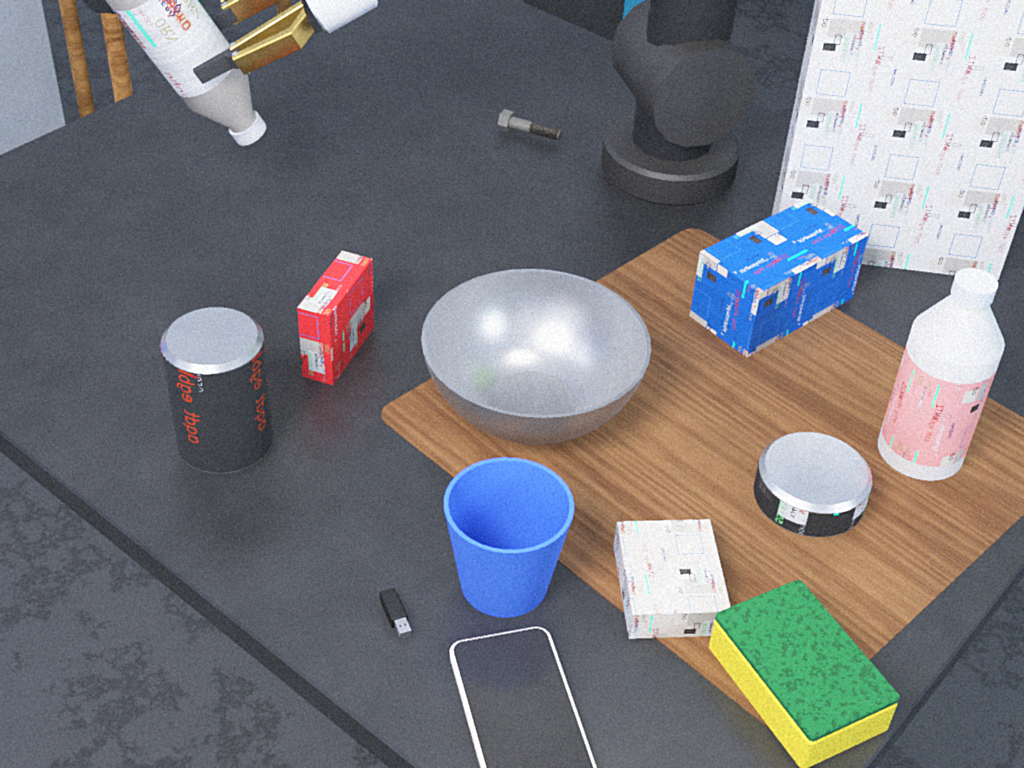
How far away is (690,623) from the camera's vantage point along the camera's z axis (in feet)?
3.185

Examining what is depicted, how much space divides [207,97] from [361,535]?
1.328 feet

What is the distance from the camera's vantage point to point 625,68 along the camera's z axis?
1.345 metres

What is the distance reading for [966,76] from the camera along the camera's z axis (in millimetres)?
1176

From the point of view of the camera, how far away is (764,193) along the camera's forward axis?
54.97 inches

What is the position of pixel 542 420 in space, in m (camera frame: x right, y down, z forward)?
(0.022, 0.027, 1.040)

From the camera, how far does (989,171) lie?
123.2 cm

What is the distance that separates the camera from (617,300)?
3.766 feet

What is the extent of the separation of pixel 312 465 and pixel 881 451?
45.0 cm

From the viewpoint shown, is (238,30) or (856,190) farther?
(238,30)

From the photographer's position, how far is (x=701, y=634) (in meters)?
0.980

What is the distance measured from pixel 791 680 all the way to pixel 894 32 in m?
0.557

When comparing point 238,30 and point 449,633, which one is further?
point 238,30

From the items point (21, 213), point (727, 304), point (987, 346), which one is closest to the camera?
point (987, 346)

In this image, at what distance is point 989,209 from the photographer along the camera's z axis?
125.7cm

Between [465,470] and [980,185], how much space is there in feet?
1.864

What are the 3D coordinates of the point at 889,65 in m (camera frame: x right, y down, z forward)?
(0.316, -0.266, 1.180)

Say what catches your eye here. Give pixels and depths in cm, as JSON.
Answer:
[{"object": "can", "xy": [218, 389], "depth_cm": 101.8}, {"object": "bottle", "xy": [943, 381], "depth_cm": 104.0}]
